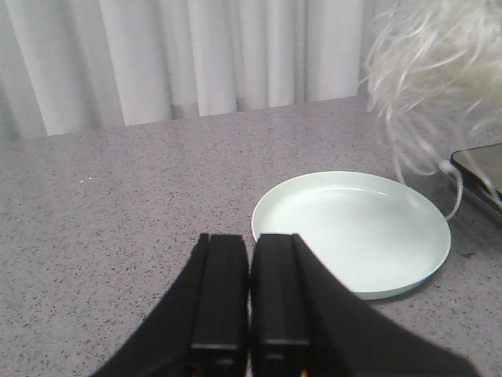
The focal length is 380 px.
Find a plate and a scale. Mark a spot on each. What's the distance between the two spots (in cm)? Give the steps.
Plate: at (353, 236), depth ≈ 37.8 cm
Scale: at (480, 168), depth ≈ 40.4 cm
Offset in the image plane ≈ 15.4 cm
Depth offset = 40.4 - 37.8 = 2.6 cm
Total distance = √(offset in the image plane² + depth offset²) = √(15.4² + 2.6²) = 15.6 cm
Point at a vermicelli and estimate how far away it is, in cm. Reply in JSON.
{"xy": [427, 64], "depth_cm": 26.7}
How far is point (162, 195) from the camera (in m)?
0.47
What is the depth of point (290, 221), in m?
0.40
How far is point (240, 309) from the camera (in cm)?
8.2
